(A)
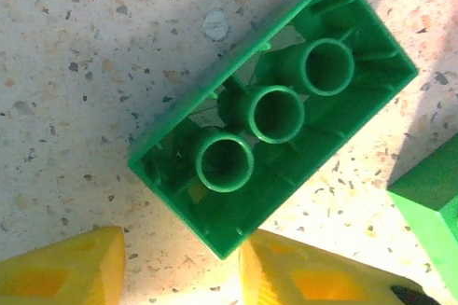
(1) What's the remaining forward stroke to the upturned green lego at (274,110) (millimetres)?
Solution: Around 10 mm.
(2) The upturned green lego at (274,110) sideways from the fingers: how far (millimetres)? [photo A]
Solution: Right by 22 mm.
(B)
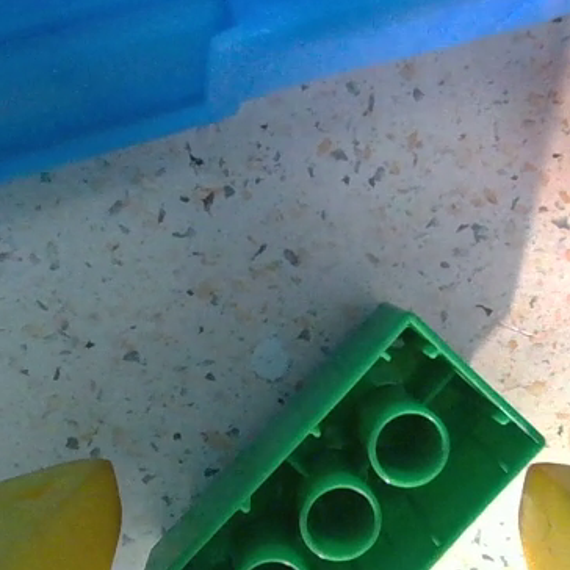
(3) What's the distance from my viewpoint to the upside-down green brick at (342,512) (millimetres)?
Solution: Around 106 mm.
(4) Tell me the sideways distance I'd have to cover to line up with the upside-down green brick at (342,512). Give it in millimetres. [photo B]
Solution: Right by 4 mm.
